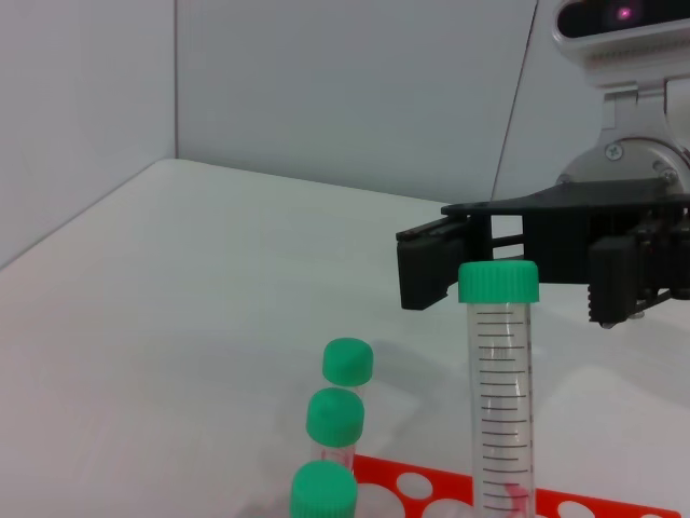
Depth reading at pixel (37,218)? Tell me briefly.

About 52.9cm.

Which object lies further away from the lens, pixel (392,234) or pixel (390,365)? Tell me briefly.

Looks like pixel (392,234).

Okay, pixel (218,465) versus pixel (125,301): which one's closer to the camera? Tell me briefly.

Pixel (218,465) is closest.

Quick one: depth of pixel (508,24)? Tell me briefly.

About 65.0cm.

What's the distance between pixel (508,24) and pixel (125,301)? Tell me briefly.

Roughly 44.8cm.

How far from the camera would you say pixel (430,111) is? Tell me briefly.

Somewhere near 69.7cm.

How far apart are pixel (392,234) and pixel (430,111) in real space, point to point? Tell me briefly.

They're about 15.0cm apart.

